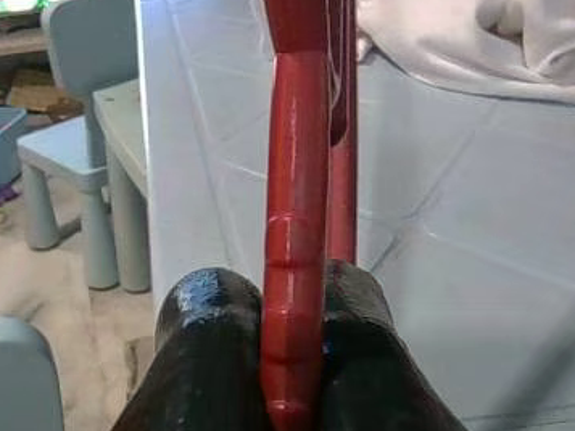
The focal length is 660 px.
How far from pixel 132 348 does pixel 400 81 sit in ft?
3.17

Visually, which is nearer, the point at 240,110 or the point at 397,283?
the point at 397,283

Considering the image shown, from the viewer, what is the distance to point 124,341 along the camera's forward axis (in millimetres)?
1252

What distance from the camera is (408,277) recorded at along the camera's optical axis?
0.23 m

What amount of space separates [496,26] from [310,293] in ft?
1.17

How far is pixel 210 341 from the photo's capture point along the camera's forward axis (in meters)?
0.07

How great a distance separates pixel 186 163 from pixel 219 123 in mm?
53

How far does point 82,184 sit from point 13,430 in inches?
37.99

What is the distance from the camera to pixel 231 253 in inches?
9.43

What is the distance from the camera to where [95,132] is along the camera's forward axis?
1.24 meters

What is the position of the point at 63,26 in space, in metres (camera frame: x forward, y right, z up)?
(1.098, -0.382, 0.322)

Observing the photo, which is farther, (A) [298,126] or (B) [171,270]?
(B) [171,270]

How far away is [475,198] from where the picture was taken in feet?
0.93

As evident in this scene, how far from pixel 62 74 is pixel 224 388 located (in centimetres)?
117.5

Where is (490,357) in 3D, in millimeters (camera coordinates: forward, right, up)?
(195, 59, -42)

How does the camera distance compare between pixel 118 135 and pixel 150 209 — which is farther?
pixel 118 135

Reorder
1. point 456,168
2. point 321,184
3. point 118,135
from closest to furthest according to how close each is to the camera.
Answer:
1. point 321,184
2. point 456,168
3. point 118,135

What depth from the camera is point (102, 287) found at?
4.527ft

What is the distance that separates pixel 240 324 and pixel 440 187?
0.763 feet

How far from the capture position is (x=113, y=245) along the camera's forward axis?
1.35m

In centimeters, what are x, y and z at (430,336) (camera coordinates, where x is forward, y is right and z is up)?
(20.2, 4.3, -3.7)

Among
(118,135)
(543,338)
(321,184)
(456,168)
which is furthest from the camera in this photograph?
(118,135)

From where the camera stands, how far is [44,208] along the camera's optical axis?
4.846ft
